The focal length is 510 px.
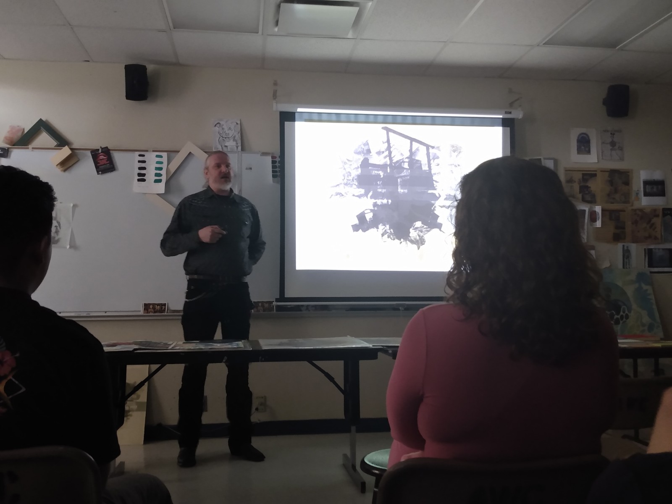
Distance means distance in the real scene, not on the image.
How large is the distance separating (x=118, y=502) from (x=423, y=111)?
3.09m

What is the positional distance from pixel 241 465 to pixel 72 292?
1565 mm

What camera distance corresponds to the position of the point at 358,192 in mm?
3416

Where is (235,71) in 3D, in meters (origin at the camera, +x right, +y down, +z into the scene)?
(-0.68, -1.23, 3.45)

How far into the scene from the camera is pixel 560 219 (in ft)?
3.24

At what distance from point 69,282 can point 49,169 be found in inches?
28.8

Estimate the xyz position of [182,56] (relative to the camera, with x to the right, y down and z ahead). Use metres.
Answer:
(-0.99, -1.26, 3.28)

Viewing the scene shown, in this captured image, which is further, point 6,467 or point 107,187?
point 107,187

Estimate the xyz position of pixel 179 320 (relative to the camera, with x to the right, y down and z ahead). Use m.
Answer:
(-1.01, 0.44, 3.29)

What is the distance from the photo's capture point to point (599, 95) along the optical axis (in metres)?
3.77

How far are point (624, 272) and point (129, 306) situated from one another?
11.2 feet

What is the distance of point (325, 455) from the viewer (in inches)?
112

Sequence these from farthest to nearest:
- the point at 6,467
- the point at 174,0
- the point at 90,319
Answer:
the point at 90,319 → the point at 174,0 → the point at 6,467

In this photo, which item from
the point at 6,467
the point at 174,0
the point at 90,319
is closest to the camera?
the point at 6,467

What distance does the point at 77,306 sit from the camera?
3229 millimetres

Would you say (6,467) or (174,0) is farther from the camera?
(174,0)

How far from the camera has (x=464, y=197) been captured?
3.49ft

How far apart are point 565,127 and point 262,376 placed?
2.79 meters

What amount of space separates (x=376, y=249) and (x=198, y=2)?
179 centimetres

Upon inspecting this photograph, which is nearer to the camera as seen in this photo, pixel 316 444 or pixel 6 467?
pixel 6 467

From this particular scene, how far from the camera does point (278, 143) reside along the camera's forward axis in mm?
3432

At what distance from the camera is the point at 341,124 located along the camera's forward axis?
3.44m

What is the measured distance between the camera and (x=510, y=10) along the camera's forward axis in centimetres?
277
